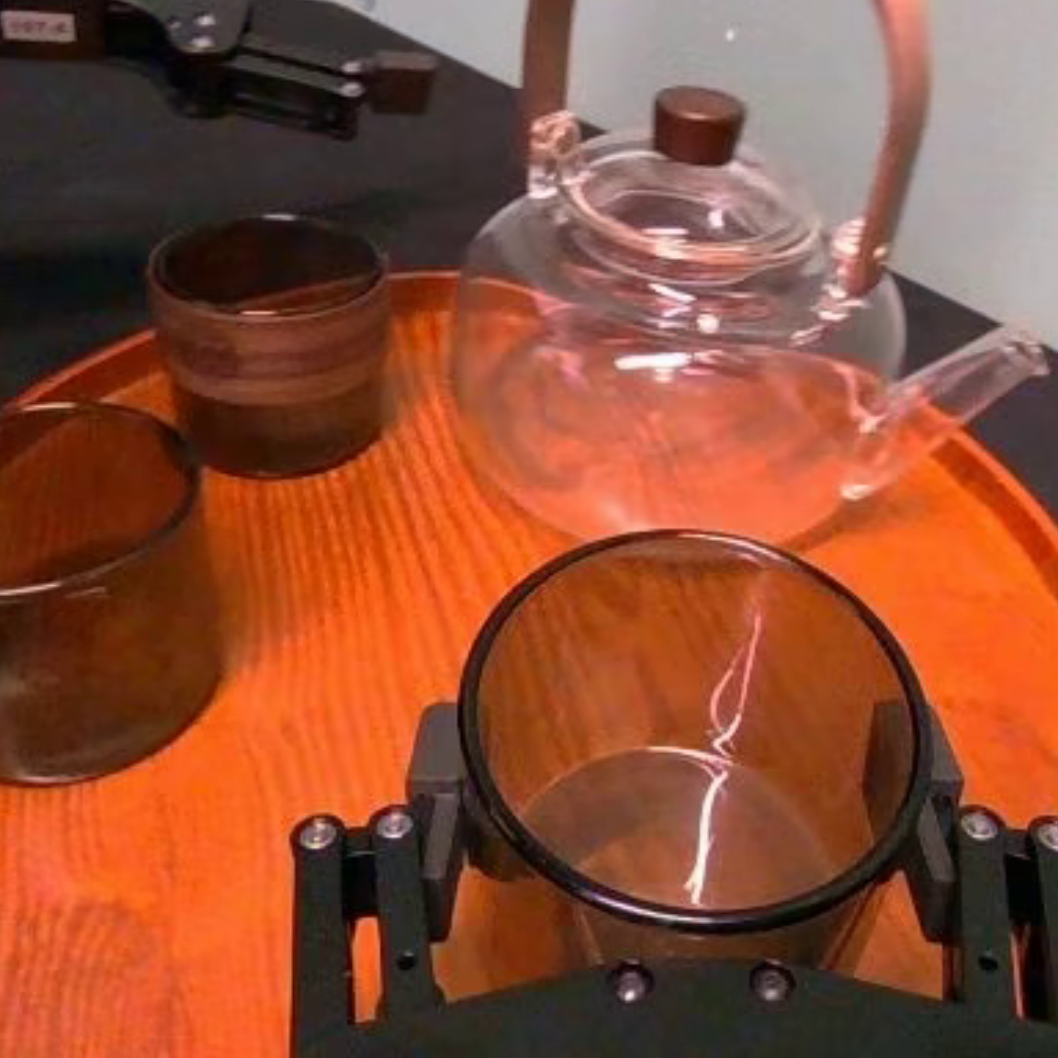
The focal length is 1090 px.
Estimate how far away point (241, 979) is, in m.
0.21
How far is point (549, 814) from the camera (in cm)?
18.9
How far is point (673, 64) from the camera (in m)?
0.60
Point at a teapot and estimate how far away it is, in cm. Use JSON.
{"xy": [679, 348], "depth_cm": 29.5}
